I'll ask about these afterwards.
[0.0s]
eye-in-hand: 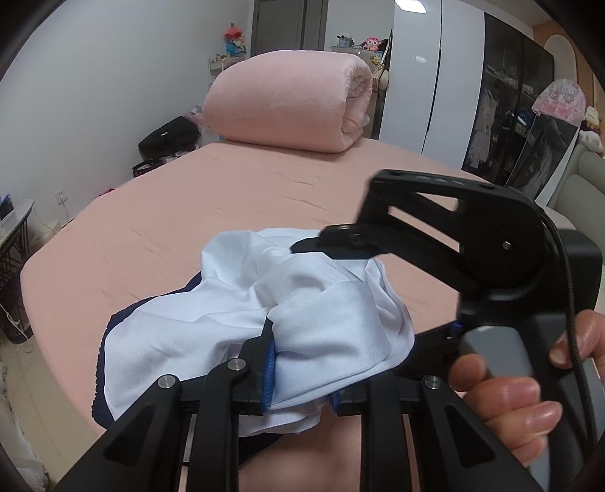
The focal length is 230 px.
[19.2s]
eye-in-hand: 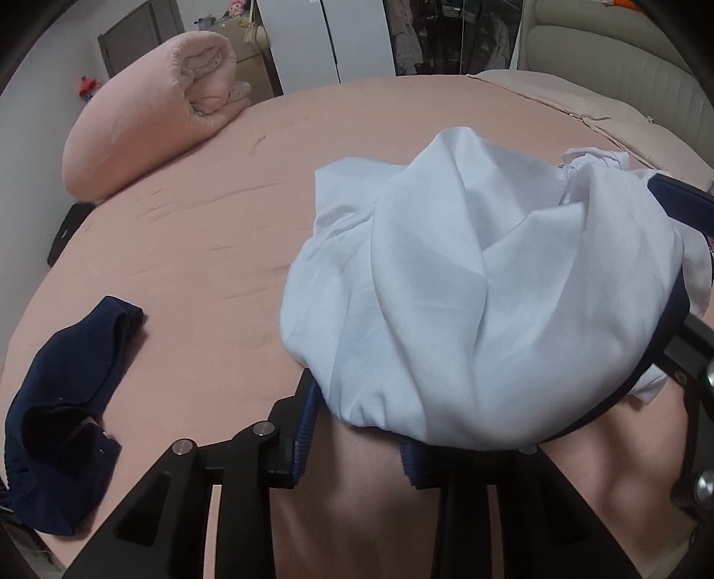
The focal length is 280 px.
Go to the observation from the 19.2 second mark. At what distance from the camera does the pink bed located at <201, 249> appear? 0.222 metres
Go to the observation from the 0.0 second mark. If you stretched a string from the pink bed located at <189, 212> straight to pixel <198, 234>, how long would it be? 0.083 metres
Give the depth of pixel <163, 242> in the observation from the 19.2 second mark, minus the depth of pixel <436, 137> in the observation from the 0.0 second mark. -1.110 metres
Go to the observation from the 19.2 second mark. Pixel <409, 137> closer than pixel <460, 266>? No
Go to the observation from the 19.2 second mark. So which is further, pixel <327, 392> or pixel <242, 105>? Pixel <242, 105>
